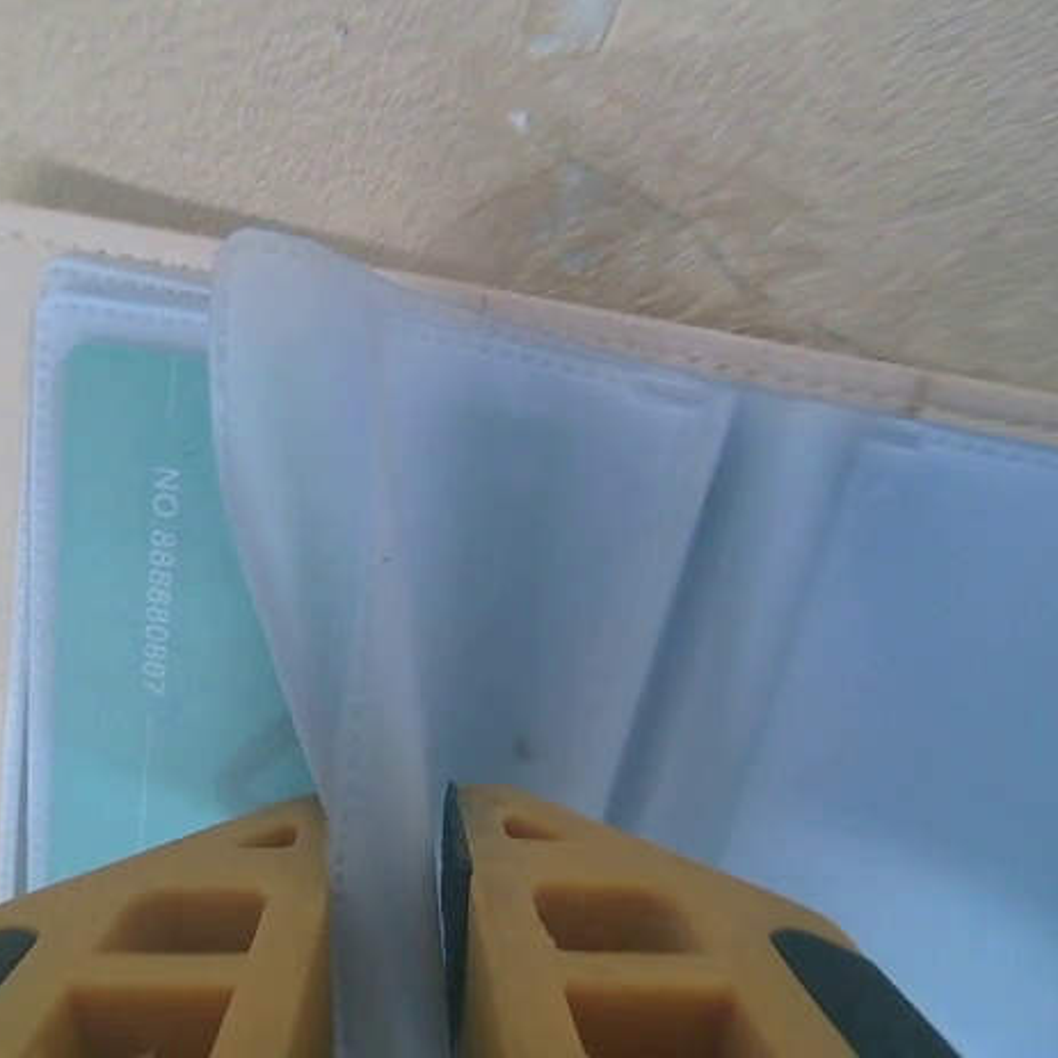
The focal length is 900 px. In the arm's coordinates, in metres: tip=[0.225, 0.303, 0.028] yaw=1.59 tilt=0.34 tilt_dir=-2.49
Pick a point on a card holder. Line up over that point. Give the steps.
Card holder: at (860, 650)
Going straight down, the gripper lands at: (403, 828)
Error right in the picture ≈ 0.044 m
Error up in the picture ≈ 0.020 m
Picture right, in the arm's axes = (cos(yaw), sin(yaw)) = (cos(1.59), sin(1.59)) = (-0.019, 1.000)
Picture up, in the arm's axes = (-sin(yaw), cos(yaw)) = (-1.000, -0.019)
Move = error right × picture right + error up × picture up = 0.044 × (-0.019, 1.000) + 0.020 × (-1.000, -0.019) = (-0.021, 0.044) m
New position = tip + move = (0.225, 0.303) + (-0.021, 0.044) = (0.204, 0.347) m
Distance to move = √((-0.021)² + 0.044²) = 0.049 m
Lined up already (within 0.02 m)? 0.049 ≥ 0.02, so no
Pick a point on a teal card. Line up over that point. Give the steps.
Teal card: at (140, 650)
Going straight down, the gripper lands at: (403, 828)
Error right in the picture ≈ -0.032 m
Error up in the picture ≈ 0.016 m
Picture right, in the arm's axes = (cos(yaw), sin(yaw)) = (cos(1.59), sin(1.59)) = (-0.019, 1.000)
Picture up, in the arm's axes = (-sin(yaw), cos(yaw)) = (-1.000, -0.019)
Move = error right × picture right + error up × picture up = -0.032 × (-0.019, 1.000) + 0.016 × (-1.000, -0.019) = (-0.015, -0.032) m
New position = tip + move = (0.225, 0.303) + (-0.015, -0.032) = (0.210, 0.271) m
Distance to move = √((-0.015)² + (-0.032)²) = 0.035 m
Lined up already (within 0.02 m)? 0.035 ≥ 0.02, so no
